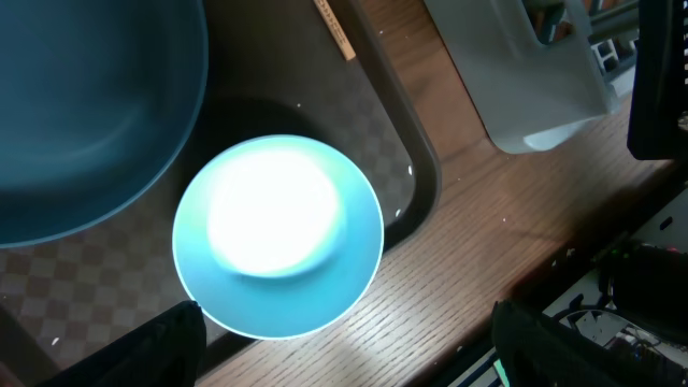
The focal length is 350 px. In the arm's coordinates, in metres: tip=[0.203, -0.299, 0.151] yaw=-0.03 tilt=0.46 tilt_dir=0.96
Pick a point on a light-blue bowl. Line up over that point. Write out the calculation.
Light-blue bowl: pixel (281, 306)
Going straight down, the gripper lands at: (286, 226)
Gap right in the picture ≈ -0.005 m
Gap up in the picture ≈ -0.050 m
Picture right, in the arm's axes = (cos(yaw), sin(yaw)) = (cos(-0.03), sin(-0.03)) = (1.000, -0.030)
Picture up, in the arm's axes = (-sin(yaw), cos(yaw)) = (0.030, 1.000)
Move = gap right × picture right + gap up × picture up = -0.005 × (1.000, -0.030) + (-0.050) × (0.030, 1.000) = (-0.007, -0.050) m
Target = tip + move = (0.203, -0.299) + (-0.007, -0.050) = (0.196, -0.349) m
Distance to move = √((-0.007)² + (-0.050)²) = 0.050 m
Lined up before the move (within 0.02 m)? 0.050 ≥ 0.02, so no
